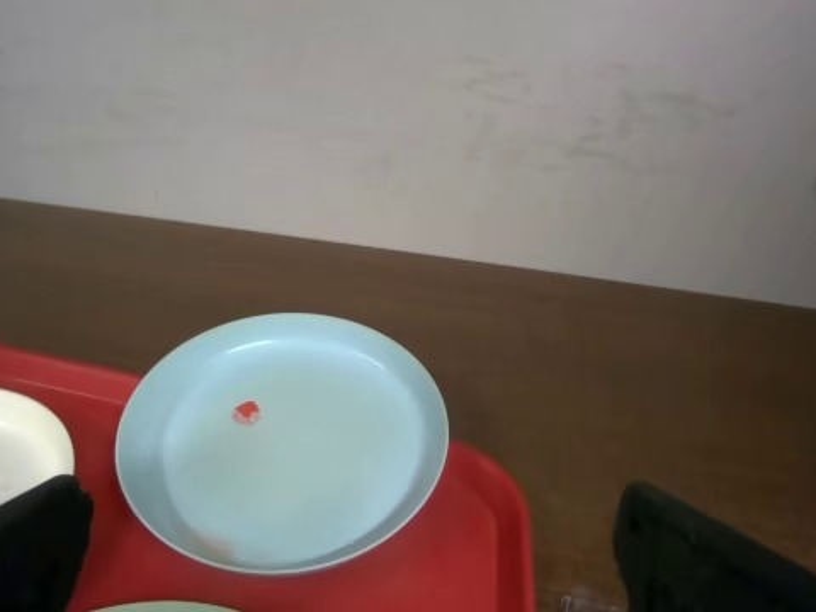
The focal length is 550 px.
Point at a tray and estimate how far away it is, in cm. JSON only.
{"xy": [449, 566], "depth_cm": 27.6}
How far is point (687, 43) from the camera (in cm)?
49.2
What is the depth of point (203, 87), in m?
0.587
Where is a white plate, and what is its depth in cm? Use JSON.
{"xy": [283, 436], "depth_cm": 33.5}
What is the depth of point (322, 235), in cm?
64.2
